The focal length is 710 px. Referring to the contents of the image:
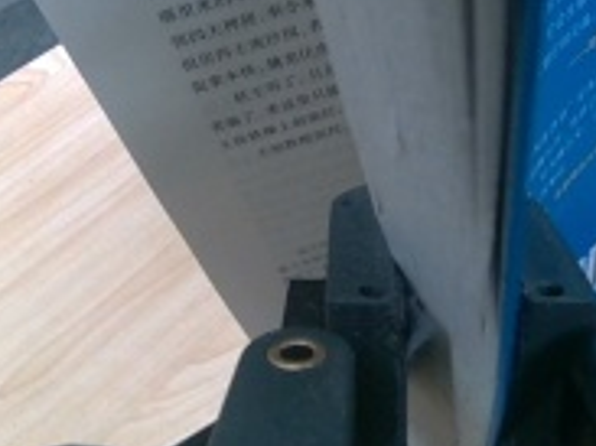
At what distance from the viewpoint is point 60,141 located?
42.1cm

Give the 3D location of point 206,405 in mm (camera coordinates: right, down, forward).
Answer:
(-39, 80, 319)

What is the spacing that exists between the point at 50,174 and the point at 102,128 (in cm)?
4.0

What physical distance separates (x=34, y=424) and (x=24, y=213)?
0.12 metres

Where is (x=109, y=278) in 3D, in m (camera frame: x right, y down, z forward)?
(-0.093, 0.027, 0.363)

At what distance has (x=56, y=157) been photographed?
414 mm

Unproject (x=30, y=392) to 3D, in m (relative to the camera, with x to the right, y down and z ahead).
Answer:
(-0.119, 0.076, 0.331)

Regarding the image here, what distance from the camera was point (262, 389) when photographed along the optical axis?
67 mm

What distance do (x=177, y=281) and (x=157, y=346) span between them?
3.6 cm

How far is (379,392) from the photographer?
0.08 metres

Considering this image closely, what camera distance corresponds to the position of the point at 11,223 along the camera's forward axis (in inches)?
15.33

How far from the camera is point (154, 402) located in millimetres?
322

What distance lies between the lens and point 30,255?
0.38 metres

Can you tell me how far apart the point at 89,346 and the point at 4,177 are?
0.13 m

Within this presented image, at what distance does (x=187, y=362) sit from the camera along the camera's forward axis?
0.33 m

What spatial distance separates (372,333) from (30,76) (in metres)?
0.43

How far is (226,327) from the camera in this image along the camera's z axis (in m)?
0.34
